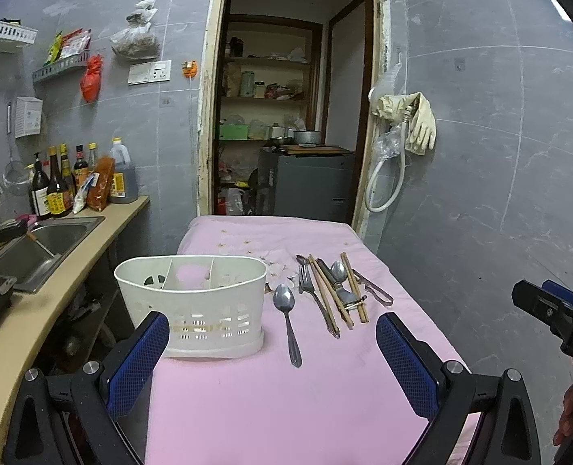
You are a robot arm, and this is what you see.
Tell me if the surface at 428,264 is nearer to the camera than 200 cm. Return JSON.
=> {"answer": true}
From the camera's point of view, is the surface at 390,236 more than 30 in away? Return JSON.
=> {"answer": true}
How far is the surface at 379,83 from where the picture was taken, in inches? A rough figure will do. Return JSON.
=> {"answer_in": 34}
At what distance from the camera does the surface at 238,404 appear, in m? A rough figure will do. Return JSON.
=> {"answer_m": 0.24}
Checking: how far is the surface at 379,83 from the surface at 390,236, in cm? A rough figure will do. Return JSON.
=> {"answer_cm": 69}
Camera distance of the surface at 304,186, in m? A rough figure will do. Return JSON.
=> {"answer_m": 1.39}
